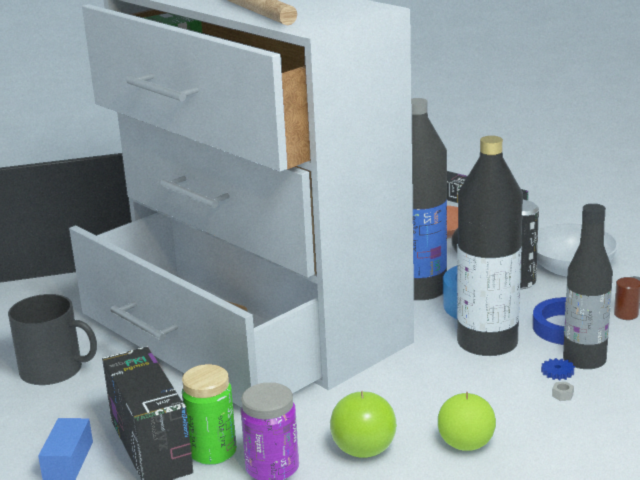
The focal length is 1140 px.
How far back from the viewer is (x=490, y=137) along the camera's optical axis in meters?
1.53

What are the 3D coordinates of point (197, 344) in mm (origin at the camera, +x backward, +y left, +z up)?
(-1535, 165, -141)

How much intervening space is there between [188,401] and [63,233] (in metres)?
0.59

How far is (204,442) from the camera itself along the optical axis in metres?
1.40

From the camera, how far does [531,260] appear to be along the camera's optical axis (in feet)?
5.81

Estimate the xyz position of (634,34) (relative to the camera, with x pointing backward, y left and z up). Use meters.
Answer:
(-3.066, -0.847, 0.553)

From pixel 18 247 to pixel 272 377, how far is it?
591mm

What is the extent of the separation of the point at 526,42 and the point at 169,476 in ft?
6.52

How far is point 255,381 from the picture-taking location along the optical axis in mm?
1473

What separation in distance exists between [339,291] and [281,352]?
11.2cm

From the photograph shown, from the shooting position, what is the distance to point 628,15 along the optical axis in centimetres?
324.4

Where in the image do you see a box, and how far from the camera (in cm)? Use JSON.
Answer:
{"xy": [148, 415], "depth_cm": 134.4}

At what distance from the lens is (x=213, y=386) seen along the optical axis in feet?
4.49

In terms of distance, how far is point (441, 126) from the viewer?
248.4 centimetres

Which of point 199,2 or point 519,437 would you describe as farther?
point 199,2

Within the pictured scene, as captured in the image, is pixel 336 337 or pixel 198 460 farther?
pixel 336 337

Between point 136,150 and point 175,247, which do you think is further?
point 175,247

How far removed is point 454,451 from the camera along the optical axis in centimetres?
141.7

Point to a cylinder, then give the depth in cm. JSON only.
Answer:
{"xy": [627, 298], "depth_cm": 167.3}
